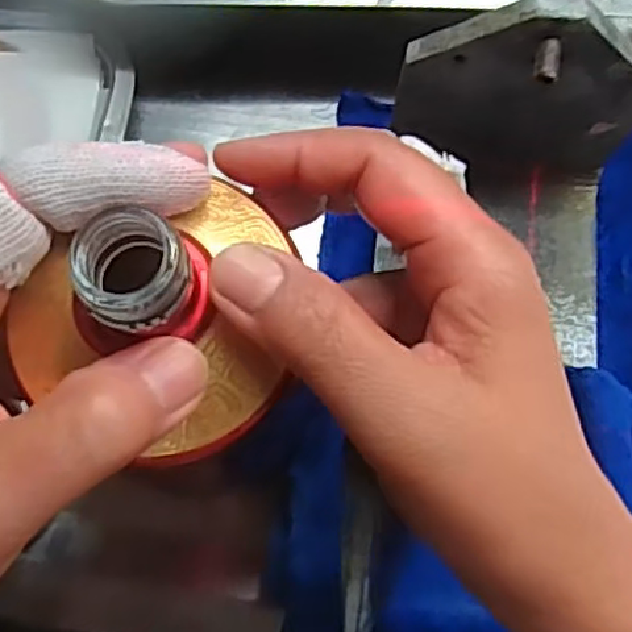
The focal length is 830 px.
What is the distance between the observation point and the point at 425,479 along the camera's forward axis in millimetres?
186

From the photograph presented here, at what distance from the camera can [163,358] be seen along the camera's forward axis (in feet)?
0.62

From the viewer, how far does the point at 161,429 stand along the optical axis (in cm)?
18.7

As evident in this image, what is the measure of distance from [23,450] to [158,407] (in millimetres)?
30

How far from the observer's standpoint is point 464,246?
0.661ft

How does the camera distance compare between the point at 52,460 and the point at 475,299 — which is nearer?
the point at 52,460

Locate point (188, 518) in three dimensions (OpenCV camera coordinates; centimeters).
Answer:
(-5.6, 8.6, 36.9)

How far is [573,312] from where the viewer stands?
379 millimetres

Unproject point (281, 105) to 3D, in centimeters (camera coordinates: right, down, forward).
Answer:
(-1.8, -10.7, 41.0)

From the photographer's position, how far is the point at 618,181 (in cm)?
39.1

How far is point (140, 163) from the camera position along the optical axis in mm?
196

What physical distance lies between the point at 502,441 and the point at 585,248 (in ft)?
0.72

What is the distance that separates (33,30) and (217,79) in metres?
0.10

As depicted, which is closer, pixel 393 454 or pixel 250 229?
pixel 393 454

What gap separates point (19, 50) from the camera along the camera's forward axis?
0.40 metres

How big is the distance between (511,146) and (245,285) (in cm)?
20.7

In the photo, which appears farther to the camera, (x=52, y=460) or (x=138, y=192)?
(x=138, y=192)

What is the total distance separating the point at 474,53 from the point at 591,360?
0.470ft

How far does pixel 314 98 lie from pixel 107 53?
10.6cm

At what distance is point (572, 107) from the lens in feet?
1.09

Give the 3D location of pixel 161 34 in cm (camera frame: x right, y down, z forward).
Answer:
(-7.7, -13.9, 39.1)
